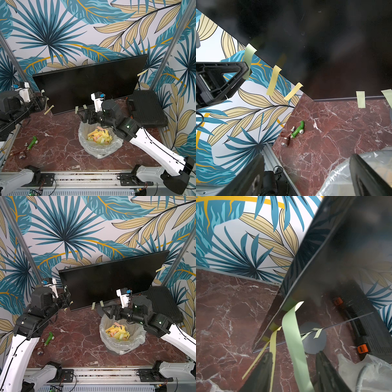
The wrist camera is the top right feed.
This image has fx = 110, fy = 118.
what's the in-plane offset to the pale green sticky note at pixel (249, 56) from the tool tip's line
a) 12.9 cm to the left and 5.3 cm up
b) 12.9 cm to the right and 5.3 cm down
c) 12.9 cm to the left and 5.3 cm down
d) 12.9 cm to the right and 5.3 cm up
a)
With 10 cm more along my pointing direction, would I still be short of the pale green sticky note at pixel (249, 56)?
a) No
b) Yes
b)
